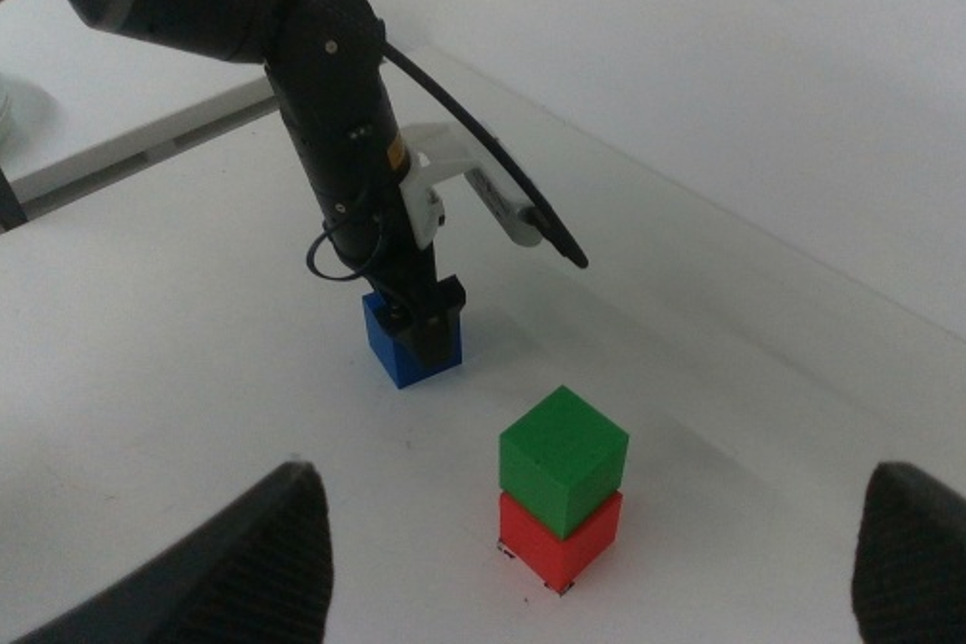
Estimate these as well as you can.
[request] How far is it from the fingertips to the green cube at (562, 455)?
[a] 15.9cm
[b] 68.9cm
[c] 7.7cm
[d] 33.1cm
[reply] [d] 33.1cm
